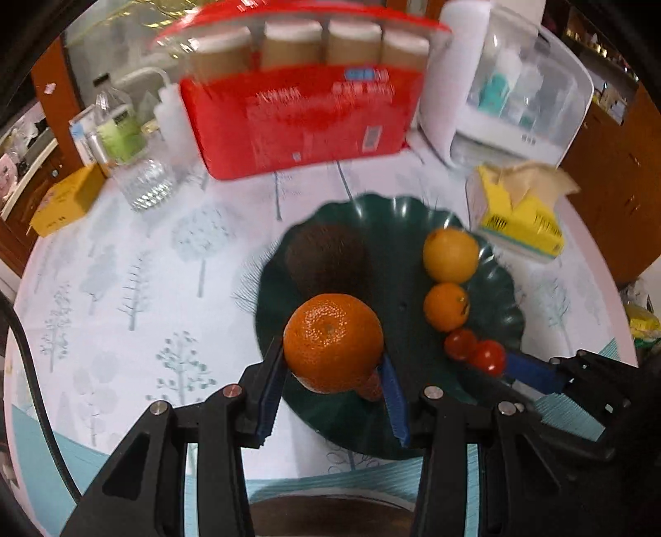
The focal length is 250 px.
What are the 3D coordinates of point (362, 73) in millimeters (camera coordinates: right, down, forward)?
(35, -216, 199)

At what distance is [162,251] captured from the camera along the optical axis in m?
0.239

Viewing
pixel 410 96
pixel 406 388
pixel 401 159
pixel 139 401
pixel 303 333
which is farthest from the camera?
pixel 401 159

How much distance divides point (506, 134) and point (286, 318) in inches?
14.19

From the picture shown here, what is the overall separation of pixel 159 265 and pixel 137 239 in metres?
0.066

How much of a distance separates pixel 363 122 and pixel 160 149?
265mm

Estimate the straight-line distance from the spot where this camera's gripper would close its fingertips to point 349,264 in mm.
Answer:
71

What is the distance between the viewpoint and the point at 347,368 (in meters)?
0.098

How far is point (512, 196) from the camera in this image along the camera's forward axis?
22.5cm

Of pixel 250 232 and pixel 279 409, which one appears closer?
pixel 279 409

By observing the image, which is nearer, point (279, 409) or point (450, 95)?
point (279, 409)

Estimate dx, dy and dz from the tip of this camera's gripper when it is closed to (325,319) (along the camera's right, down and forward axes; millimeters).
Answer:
(-1, -19, -29)

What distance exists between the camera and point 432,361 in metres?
0.192

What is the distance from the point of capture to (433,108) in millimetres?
299

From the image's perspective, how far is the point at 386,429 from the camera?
0.517ft

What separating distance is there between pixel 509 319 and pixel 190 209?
1.221 ft

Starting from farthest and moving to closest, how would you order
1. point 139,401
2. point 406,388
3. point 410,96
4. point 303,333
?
point 410,96 > point 139,401 > point 303,333 > point 406,388

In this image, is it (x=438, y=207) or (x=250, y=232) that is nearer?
(x=250, y=232)

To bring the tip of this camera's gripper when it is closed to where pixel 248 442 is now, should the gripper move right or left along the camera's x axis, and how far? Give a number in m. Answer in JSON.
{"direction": "left", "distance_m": 0.025}

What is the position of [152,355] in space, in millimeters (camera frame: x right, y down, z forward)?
(-162, 69, 184)

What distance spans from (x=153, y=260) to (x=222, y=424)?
0.812 ft

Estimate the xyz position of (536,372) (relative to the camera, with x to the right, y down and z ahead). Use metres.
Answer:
(0.126, 0.056, 0.108)

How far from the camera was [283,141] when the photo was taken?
261 mm

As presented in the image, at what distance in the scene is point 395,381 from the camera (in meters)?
0.084

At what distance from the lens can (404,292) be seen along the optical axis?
22.0cm

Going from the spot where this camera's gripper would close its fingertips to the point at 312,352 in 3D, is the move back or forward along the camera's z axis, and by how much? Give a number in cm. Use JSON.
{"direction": "back", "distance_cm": 3.4}

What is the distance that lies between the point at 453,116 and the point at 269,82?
0.771 feet
